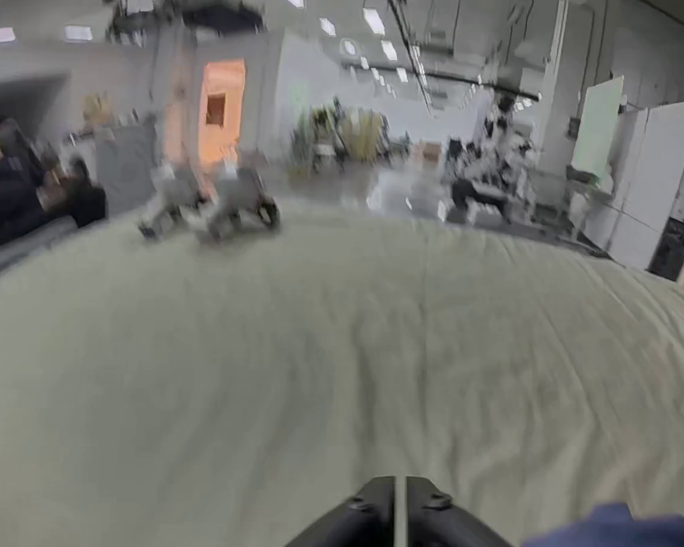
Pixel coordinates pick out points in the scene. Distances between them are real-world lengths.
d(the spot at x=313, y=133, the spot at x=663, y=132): 5.52m
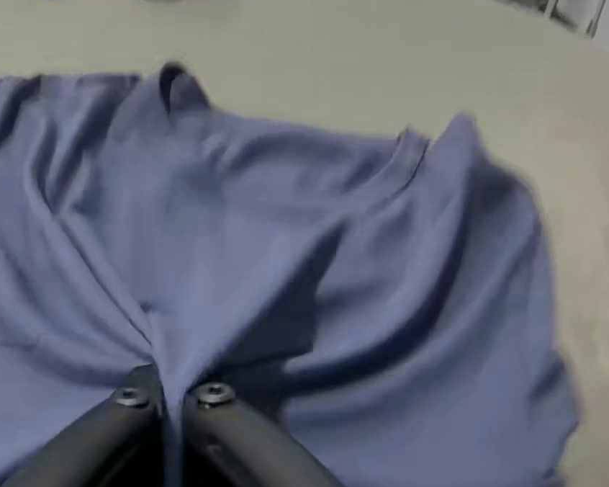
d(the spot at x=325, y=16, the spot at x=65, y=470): 0.50m
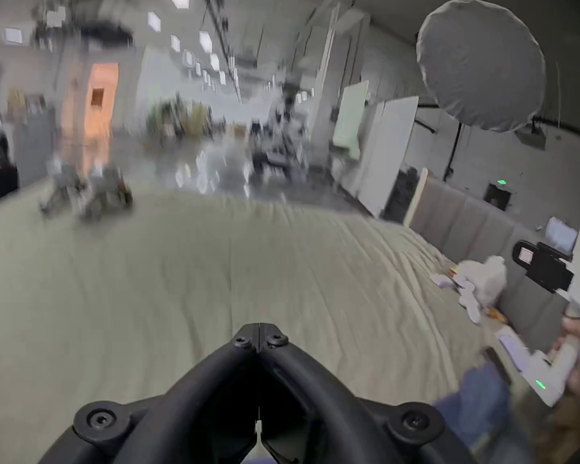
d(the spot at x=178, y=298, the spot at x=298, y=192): 3.12m
